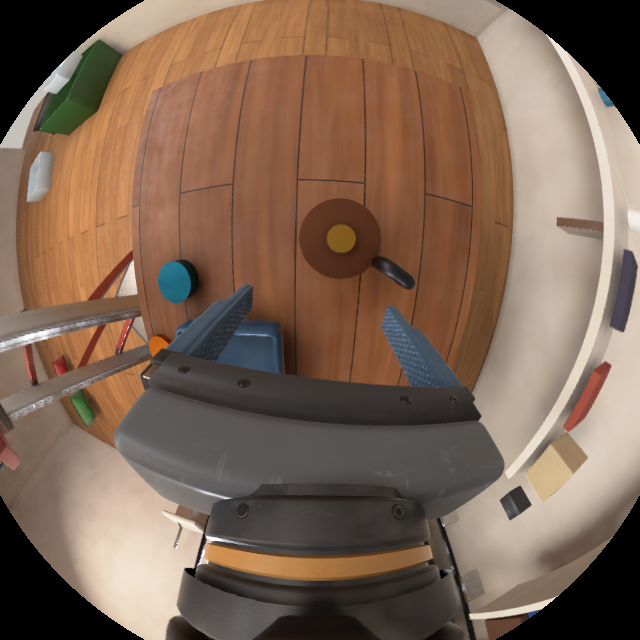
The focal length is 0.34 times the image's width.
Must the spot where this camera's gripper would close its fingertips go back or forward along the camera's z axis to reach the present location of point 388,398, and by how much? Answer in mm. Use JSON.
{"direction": "back", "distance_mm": 134}

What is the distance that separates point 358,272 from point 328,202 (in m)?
0.094

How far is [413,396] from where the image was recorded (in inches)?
2.99

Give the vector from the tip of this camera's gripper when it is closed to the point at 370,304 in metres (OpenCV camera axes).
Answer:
(0.082, -0.012, 0.139)

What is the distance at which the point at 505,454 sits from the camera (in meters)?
0.856

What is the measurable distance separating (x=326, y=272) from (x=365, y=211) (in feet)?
0.295

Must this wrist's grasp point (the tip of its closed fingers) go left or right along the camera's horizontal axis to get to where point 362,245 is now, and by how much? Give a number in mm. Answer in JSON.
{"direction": "right", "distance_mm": 52}

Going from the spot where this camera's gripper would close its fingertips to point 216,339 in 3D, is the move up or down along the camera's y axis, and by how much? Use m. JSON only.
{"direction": "down", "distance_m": 0.025}

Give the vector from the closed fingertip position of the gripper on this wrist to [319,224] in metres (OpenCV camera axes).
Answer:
(0.000, -0.100, 0.036)

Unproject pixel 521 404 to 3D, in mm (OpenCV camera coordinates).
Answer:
(1196, 501, 844)

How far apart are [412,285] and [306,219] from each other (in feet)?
0.477

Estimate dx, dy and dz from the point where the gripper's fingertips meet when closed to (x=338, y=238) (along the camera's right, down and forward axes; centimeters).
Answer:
(2.2, -8.3, 3.8)

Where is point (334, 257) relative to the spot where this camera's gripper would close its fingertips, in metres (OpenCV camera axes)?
(0.018, -0.063, 0.050)

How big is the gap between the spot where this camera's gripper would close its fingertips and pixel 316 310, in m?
0.142

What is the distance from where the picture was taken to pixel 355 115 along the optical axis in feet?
0.771

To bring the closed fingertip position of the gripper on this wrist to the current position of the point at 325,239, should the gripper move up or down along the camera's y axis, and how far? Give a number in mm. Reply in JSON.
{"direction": "up", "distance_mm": 83}

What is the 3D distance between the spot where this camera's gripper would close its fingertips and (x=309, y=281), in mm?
134

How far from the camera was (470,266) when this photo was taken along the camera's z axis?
12.72 inches

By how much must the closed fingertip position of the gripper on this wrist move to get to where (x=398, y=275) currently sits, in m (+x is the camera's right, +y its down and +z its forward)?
(0.087, -0.036, 0.019)

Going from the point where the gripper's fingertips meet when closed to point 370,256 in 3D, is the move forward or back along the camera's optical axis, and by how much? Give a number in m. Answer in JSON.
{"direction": "forward", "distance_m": 0.050}
